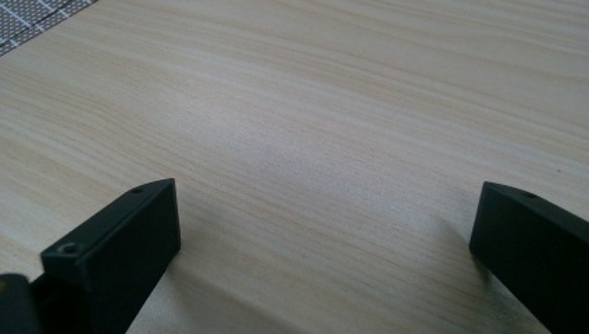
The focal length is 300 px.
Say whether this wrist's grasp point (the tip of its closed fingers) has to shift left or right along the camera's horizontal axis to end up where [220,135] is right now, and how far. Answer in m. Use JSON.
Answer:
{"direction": "left", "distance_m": 0.037}

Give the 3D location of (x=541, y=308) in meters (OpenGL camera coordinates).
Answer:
(0.052, -0.030, -0.063)

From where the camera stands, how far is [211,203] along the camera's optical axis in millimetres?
102

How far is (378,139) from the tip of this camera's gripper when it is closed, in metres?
0.029

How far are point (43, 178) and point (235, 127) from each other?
70 mm

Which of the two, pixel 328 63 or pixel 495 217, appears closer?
pixel 495 217

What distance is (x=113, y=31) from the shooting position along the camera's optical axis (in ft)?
0.463

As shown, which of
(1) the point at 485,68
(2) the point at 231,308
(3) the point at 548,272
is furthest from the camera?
(1) the point at 485,68

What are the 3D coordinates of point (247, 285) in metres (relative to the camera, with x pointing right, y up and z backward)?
(-0.014, -0.036, -0.091)

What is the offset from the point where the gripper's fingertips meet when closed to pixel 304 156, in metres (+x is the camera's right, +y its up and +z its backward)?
(-0.005, 0.010, 0.002)

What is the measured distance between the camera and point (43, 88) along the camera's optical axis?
0.125 meters

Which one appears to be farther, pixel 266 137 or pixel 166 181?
pixel 266 137

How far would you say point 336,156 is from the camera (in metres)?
0.111

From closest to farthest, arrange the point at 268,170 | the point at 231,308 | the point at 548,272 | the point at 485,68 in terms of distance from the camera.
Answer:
the point at 548,272 → the point at 231,308 → the point at 268,170 → the point at 485,68

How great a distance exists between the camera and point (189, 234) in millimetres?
98

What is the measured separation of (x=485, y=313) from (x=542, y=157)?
0.063m

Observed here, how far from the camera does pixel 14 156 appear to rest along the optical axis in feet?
0.361

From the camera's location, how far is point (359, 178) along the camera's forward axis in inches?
4.20

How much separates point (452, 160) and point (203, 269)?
9.4 cm

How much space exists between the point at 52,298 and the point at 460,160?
12.0 cm

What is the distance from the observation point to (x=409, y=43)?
13.8cm

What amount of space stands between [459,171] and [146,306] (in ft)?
0.365

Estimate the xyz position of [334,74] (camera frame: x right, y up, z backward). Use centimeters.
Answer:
(1.7, 3.9, -12.9)

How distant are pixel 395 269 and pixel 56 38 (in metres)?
0.174

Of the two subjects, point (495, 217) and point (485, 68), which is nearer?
point (495, 217)

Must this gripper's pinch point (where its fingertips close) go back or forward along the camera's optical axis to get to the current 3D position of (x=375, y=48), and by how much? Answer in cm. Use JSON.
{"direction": "forward", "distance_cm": 2.4}

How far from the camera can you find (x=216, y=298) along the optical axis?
3.50 inches
